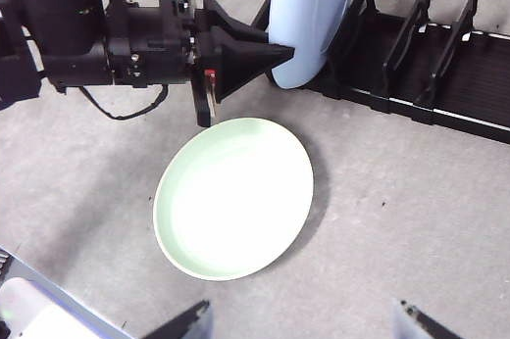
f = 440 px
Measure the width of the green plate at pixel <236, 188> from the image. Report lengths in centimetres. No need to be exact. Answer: 20 cm
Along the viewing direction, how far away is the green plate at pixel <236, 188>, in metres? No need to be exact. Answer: 0.53 m
